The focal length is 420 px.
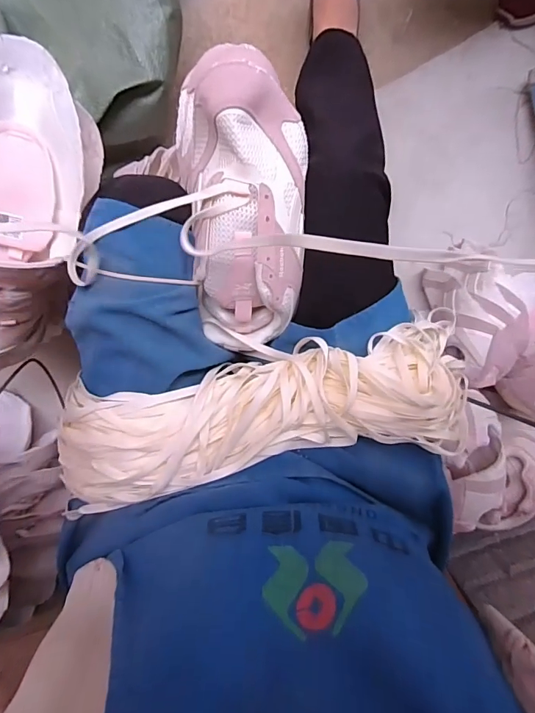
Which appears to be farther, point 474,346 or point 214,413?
point 474,346

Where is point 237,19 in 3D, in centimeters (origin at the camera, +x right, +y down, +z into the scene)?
(-4.9, -55.3, 68.7)

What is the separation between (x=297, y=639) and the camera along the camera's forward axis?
9.49 inches

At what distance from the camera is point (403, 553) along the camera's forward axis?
30.3 centimetres

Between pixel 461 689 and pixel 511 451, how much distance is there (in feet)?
1.55

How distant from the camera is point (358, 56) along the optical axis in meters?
0.59

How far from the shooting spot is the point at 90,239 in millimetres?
367

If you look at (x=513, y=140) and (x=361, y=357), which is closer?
(x=361, y=357)

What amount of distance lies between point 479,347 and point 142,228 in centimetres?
49.6

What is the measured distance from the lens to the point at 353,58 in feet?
1.92

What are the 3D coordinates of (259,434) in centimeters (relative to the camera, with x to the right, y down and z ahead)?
(-0.7, 7.0, 37.4)

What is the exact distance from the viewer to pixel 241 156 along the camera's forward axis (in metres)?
0.34

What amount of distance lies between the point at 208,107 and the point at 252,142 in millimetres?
44

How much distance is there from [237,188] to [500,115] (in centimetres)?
65.7

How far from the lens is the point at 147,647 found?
23.3cm

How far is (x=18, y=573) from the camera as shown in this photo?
0.61 m

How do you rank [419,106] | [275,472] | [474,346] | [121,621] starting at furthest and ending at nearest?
[419,106]
[474,346]
[275,472]
[121,621]

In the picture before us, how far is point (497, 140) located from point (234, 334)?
26.60 inches

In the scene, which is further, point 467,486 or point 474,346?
point 474,346

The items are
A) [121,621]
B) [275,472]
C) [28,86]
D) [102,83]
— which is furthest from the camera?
[102,83]

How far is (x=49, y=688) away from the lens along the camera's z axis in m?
0.24

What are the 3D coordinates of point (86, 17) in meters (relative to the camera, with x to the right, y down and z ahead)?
(-0.229, -0.429, 0.529)

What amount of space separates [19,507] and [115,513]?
0.41m
